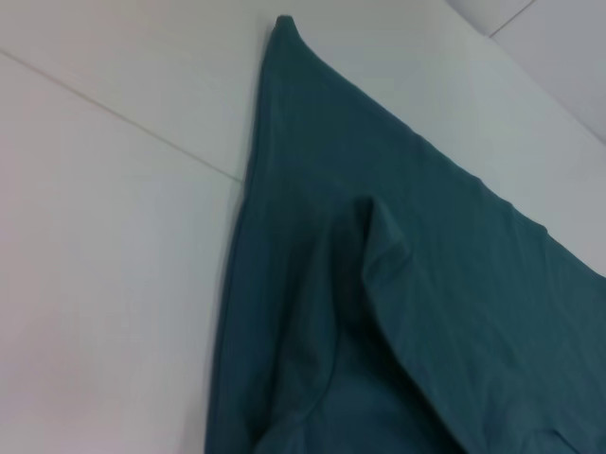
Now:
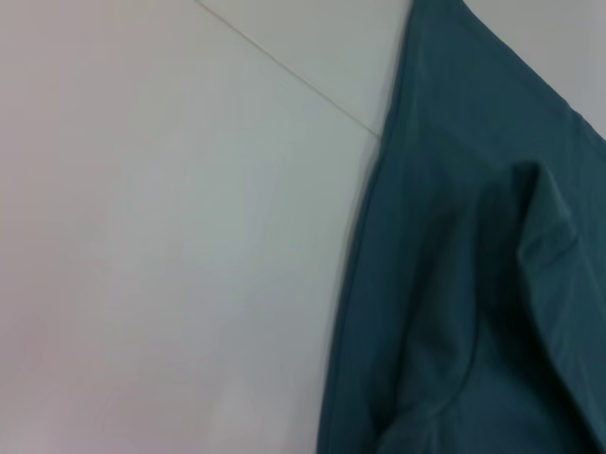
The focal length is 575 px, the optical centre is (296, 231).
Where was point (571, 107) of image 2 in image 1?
[413, 130]
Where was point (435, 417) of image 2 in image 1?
[302, 422]
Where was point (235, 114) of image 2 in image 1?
[105, 179]
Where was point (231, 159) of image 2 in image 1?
[105, 220]
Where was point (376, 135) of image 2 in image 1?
[239, 181]
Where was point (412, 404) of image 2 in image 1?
[282, 414]
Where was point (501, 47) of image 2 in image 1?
[349, 87]
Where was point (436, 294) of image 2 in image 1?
[299, 316]
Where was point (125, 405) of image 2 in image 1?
out of view
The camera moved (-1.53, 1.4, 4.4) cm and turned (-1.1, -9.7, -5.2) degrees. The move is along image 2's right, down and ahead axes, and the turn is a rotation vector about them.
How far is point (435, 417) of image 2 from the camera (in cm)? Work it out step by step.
In image 1: (302, 422)
Lens distortion: small
Corrected for the turn = (302, 422) rotated by (1.1, 9.7, 5.2) degrees = (383, 417)
Shift in x = 383 - 435 = -52 px
Pixels from centre = 383 - 296 = 87 px
Depth = (focal length * move right - pixels from centre * move ahead) / shift = (575 * (-1.53) - 87 * 4.4) / (-52) = (-879.75 - 382.8) / (-52) = -1262.55 / (-52) = 24.3 cm
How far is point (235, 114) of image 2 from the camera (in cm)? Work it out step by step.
In image 1: (105, 179)
Lens distortion: small
Corrected for the turn = (105, 179) rotated by (1.1, 9.7, 5.2) degrees = (214, 158)
Shift in y = 158 - 114 = 44 px
Pixels from centre = 158 - 231 = -73 px
Depth = (focal length * move down - pixels from centre * move ahead) / shift = (575 * 1.4 - (-73) * 4.4) / 44 = (805 - (-321.2)) / 44 = 1126.2 / 44 = 25.6 cm
